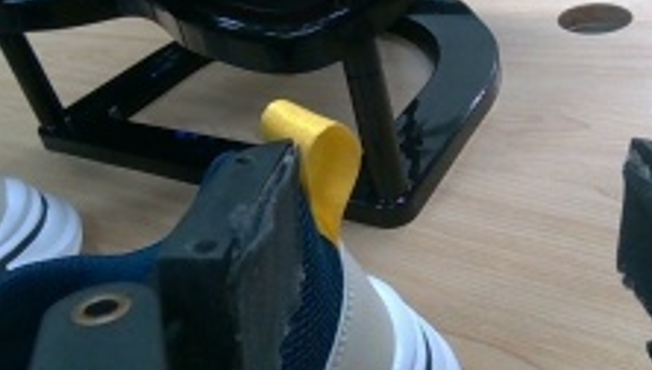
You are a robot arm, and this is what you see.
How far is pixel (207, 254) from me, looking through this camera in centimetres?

Around 7.3 cm

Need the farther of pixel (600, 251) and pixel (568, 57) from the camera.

Pixel (568, 57)

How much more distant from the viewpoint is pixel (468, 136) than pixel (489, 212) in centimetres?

Around 4.7 cm

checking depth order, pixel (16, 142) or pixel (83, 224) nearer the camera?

Pixel (83, 224)

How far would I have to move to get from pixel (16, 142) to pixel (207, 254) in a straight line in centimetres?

Around 42.4 cm

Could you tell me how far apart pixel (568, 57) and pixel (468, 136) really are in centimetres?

Around 10.2 cm

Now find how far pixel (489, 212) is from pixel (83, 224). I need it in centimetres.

Around 21.2 cm

